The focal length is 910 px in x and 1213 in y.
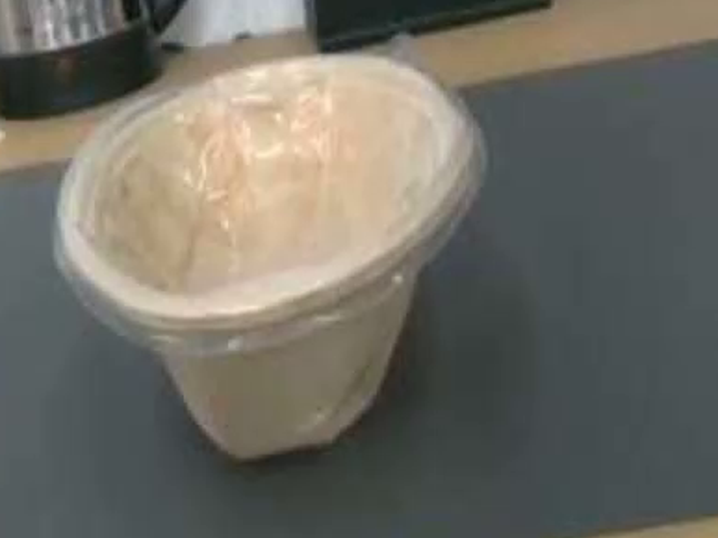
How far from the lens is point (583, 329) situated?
0.345 meters

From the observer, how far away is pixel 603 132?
507 millimetres

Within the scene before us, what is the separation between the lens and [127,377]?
0.358 m

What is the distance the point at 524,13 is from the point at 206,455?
1.728 ft

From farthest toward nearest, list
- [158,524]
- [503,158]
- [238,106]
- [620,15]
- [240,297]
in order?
1. [620,15]
2. [503,158]
3. [238,106]
4. [158,524]
5. [240,297]

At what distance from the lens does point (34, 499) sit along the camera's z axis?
29.9 cm

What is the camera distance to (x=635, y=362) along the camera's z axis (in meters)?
0.325

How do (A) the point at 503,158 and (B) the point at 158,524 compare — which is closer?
(B) the point at 158,524

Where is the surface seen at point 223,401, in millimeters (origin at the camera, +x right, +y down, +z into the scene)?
(-42, 31, 277)

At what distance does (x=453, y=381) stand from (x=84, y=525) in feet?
0.437

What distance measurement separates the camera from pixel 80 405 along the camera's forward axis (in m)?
0.346

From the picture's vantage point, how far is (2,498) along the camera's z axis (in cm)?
30.1

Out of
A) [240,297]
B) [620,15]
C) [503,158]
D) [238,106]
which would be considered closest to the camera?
[240,297]

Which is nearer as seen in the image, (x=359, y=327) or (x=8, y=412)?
(x=359, y=327)

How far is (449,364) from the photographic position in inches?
13.28

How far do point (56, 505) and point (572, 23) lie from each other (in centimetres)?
52.9

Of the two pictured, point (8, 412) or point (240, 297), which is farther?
point (8, 412)

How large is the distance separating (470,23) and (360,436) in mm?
493

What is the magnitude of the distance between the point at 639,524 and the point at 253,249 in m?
0.177

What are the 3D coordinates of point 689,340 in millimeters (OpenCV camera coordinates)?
(115, 19, 332)

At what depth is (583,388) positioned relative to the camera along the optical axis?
316mm

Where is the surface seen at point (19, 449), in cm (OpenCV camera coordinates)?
(-12.7, 5.1, 32.6)

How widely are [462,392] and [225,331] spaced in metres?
0.112
